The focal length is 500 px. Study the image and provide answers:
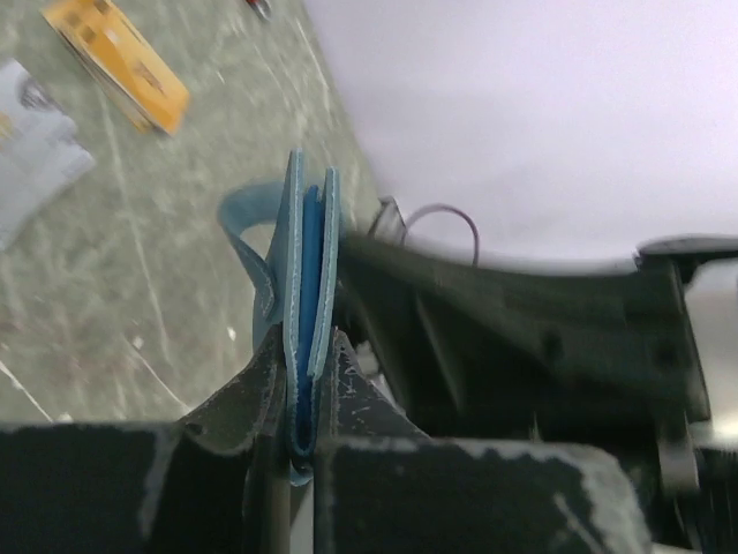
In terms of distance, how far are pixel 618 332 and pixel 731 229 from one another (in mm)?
735

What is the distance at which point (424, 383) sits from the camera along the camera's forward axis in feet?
0.635

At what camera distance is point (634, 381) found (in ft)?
0.507

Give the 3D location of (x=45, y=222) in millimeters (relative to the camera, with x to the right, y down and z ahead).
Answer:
(-218, -37, 320)

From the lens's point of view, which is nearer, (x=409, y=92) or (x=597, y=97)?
(x=597, y=97)

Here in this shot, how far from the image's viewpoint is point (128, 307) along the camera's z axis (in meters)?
0.370

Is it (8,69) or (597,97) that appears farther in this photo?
(597,97)

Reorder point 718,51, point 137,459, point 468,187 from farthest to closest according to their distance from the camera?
1. point 468,187
2. point 718,51
3. point 137,459

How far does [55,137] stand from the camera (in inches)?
12.59

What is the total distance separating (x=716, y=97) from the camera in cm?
65.9

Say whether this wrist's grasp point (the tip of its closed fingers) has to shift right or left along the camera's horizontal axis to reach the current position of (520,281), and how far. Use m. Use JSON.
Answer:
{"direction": "right", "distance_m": 0.069}

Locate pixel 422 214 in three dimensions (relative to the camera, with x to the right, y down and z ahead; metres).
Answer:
(0.092, -0.110, 0.883)

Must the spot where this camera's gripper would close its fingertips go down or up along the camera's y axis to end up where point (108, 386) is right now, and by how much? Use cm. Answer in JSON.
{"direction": "down", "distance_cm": 6.0}

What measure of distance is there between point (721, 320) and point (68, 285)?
0.362 m

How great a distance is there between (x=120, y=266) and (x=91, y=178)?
0.224 ft

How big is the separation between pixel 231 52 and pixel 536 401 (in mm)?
501

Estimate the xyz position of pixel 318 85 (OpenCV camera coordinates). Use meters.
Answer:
(-0.072, -0.269, 0.699)

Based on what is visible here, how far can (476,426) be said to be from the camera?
0.184 m

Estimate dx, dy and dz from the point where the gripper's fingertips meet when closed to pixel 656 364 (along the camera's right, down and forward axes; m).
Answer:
(0.102, 0.008, 0.005)

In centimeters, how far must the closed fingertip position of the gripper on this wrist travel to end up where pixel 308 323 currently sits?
3.6

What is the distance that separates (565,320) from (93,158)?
0.333m

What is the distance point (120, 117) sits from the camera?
0.387m

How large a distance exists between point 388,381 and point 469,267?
54 mm

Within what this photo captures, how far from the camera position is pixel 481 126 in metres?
0.764

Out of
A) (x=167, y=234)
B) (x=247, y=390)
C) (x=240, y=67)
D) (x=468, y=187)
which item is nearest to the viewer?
(x=247, y=390)

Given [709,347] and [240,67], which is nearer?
[709,347]

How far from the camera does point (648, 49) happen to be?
650 mm
